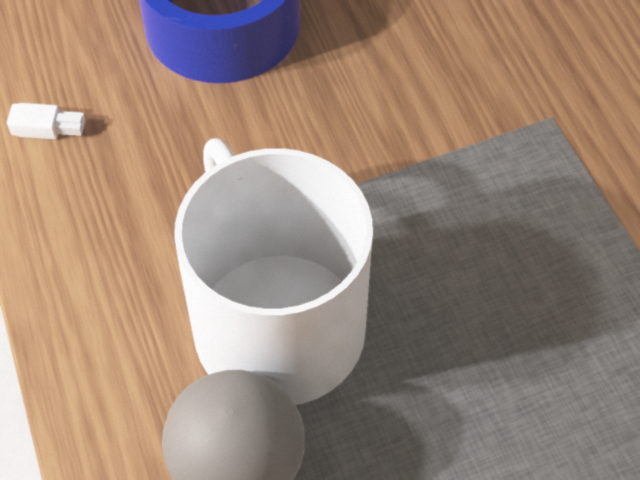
closer to camera: the ball seen at (233, 430) or the mug seen at (276, 260)?

ball

If you measured from the camera, how much farther would point (468, 31) be than point (283, 157)? [millimetres] Leave out the unit.

170

hey which is further back, point (11, 337) or point (247, 308)

point (11, 337)

Let me know the depth of the plug seen at (43, 121). [millimetres] Leave out the unit.

671

